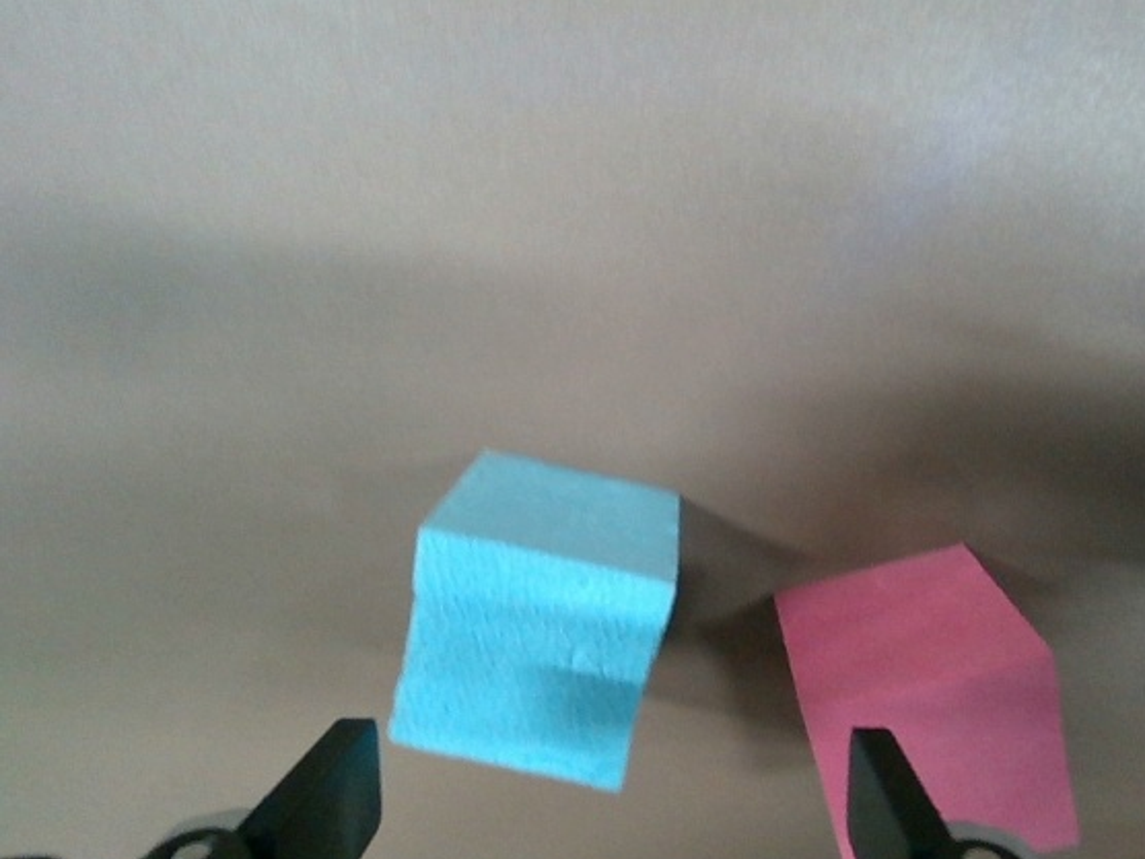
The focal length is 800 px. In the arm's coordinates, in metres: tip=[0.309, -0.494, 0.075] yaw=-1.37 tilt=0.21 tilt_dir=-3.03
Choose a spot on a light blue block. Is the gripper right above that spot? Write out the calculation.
Light blue block: at (538, 645)
Where the gripper would land: (622, 705)
Gap right in the picture ≈ -0.018 m
Gap up in the picture ≈ 0.015 m
Picture right, in the arm's axes = (cos(yaw), sin(yaw)) = (cos(-1.37), sin(-1.37)) = (0.199, -0.980)
Picture up, in the arm's axes = (-sin(yaw), cos(yaw)) = (0.980, 0.199)
Move = gap right × picture right + gap up × picture up = -0.018 × (0.199, -0.980) + 0.015 × (0.980, 0.199) = (0.011, 0.021) m
Goal = tip + move = (0.309, -0.494) + (0.011, 0.021) = (0.320, -0.473) m
Length of the move = √(0.011² + 0.021²) = 0.024 m
Lined up (within 0.02 m)? 0.024 ≥ 0.02, so no
